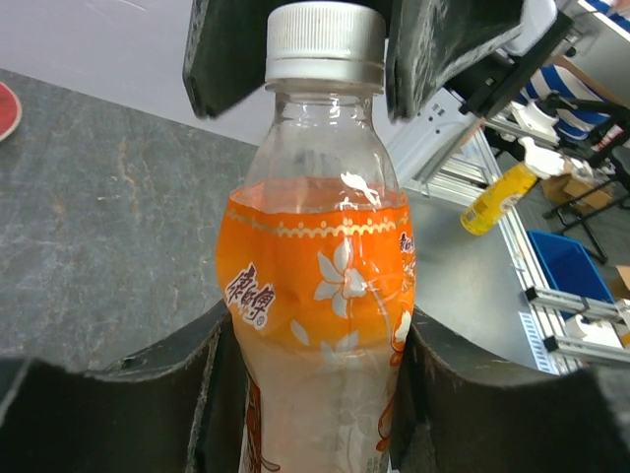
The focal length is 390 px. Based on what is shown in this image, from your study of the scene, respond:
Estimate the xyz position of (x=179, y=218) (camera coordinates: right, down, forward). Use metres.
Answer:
(-0.226, -0.032, 0.616)

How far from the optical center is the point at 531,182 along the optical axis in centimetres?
76.2

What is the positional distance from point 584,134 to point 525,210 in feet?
4.02

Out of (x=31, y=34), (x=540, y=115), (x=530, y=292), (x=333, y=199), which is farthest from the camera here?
(x=540, y=115)

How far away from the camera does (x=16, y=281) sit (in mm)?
470

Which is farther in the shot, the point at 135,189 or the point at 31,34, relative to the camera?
the point at 31,34

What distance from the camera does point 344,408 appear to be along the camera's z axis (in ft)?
0.30

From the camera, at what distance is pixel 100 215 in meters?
0.57

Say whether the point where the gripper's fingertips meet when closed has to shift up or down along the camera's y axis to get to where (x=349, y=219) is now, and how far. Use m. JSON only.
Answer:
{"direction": "up", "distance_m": 0.023}

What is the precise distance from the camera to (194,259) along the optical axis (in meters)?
0.58

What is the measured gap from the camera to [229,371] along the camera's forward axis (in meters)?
0.09

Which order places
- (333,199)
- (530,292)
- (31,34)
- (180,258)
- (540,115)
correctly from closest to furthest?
1. (333,199)
2. (180,258)
3. (31,34)
4. (530,292)
5. (540,115)

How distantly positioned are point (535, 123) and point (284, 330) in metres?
1.48

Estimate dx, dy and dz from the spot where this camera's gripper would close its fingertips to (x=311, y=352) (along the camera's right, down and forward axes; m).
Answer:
(0.000, 0.007, -0.063)

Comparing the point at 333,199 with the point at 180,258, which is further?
the point at 180,258

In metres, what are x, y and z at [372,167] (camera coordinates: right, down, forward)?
(0.013, -0.017, 0.095)

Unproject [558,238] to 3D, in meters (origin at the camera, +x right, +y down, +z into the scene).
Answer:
(1.021, 0.004, 1.638)

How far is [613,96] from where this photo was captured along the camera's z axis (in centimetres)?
91.7

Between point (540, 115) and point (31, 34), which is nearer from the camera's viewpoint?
point (31, 34)

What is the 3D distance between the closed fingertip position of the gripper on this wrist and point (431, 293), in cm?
61.2

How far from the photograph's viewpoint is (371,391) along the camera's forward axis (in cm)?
9.3

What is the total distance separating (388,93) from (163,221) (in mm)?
579

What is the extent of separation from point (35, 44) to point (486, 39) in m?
0.84

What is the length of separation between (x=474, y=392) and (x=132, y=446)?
0.05m

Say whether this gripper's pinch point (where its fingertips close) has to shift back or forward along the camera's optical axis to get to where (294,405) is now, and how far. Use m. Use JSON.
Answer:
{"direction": "back", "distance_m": 0.057}

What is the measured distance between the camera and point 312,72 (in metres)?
0.09
